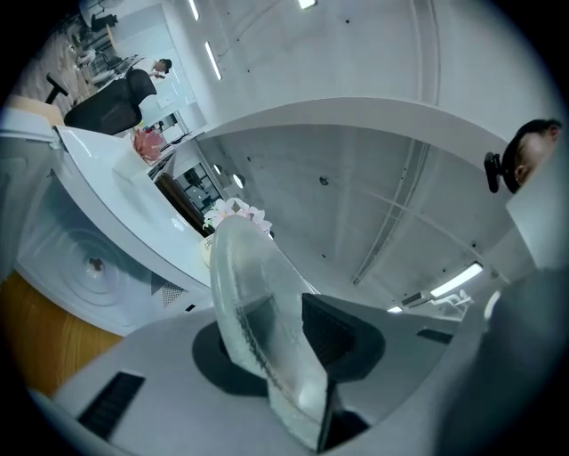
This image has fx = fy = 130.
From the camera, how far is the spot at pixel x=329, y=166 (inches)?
85.6
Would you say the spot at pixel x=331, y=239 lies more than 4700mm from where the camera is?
no
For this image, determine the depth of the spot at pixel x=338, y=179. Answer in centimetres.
223.9
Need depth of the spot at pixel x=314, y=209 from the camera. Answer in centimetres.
322.2
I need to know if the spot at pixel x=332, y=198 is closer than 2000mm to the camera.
no
